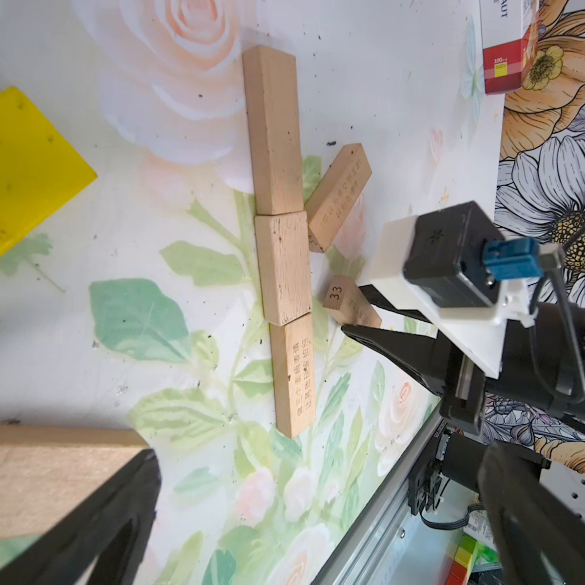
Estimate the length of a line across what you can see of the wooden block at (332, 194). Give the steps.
Real size ≈ 2.8 cm
Edges: (317, 186), (352, 206)
Apparent size = √((352 − 317)² + (206 − 186)²) = 40 px
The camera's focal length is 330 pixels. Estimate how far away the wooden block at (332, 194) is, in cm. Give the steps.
Distance from the camera = focal length × real size ÷ apparent size = 330 × 2.8 ÷ 40 = 23.1 cm
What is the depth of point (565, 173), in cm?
58.6
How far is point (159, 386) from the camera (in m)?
0.154
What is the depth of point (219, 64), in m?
0.155
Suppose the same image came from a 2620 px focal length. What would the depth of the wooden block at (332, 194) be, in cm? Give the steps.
Distance from the camera = focal length × real size ÷ apparent size = 2620 × 2.8 ÷ 40 = 183.4 cm
